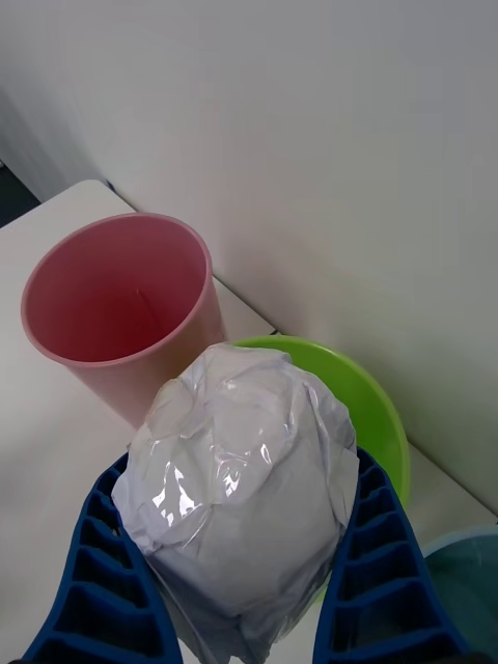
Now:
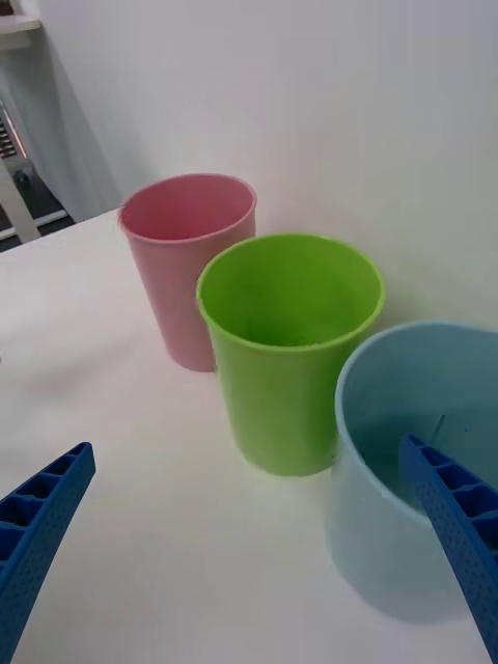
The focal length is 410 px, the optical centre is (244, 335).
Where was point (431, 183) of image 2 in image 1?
[460, 262]
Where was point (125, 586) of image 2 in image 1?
out of view
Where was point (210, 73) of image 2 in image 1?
[123, 43]
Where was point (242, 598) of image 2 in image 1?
out of view
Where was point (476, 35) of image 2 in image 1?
out of view
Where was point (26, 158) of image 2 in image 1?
out of view
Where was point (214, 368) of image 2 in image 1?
hidden
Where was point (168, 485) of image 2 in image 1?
hidden
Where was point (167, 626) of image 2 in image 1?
out of view
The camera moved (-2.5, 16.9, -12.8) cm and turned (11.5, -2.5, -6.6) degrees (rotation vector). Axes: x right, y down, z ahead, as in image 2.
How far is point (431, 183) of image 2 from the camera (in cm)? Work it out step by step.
Match in image 1: (460, 262)
Lens distortion: small
With the camera's turn undone = (460, 262) rotated by (-11.5, 2.5, 6.6) degrees = (484, 371)
Disparity in y = 371 - 183 = 188 px
Pixels from centre = 371 - 335 = 36 px
Depth = (focal length * move down - pixels from centre * move ahead) / disparity = (410 * 16.9 - 36 * (-12.8)) / 188 = (6929 - (-460.8)) / 188 = 7389.8 / 188 = 39.3 cm
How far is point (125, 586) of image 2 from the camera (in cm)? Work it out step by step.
Match in image 1: out of view, so can't triangulate
Depth by eye ~ 39.7 cm
